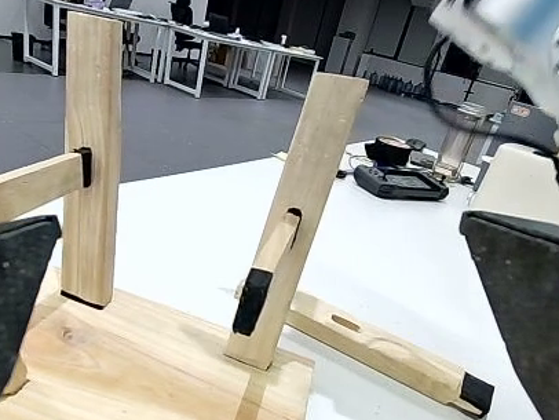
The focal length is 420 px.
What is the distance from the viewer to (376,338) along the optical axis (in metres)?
0.370

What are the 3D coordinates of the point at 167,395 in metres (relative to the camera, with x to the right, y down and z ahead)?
(-0.072, 0.120, 0.268)

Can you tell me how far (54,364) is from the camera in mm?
267

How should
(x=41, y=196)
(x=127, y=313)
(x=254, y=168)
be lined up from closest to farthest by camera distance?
(x=41, y=196)
(x=127, y=313)
(x=254, y=168)

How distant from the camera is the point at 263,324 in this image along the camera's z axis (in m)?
0.302

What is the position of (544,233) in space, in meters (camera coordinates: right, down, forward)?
(0.049, 0.004, 0.077)

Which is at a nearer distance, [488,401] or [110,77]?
[110,77]

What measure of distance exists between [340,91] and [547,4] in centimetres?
13.4

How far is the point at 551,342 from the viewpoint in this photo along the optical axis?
0.074 m

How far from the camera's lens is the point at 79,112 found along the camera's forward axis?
25.3 cm

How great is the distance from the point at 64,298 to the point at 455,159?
0.964 metres

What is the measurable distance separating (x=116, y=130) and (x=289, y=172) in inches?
4.51

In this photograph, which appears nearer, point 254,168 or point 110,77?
point 110,77

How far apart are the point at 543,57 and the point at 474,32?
46 millimetres

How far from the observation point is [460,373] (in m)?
0.349

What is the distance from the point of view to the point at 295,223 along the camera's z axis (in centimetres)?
28.8

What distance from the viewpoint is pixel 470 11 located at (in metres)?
0.273

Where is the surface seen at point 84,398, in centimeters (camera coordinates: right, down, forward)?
(-11.7, 11.3, 25.1)

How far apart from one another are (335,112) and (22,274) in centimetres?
21.1

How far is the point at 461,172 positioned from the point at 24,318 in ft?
3.597

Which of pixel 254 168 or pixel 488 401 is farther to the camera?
pixel 254 168

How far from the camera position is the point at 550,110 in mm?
282

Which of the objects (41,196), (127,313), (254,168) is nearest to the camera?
(41,196)
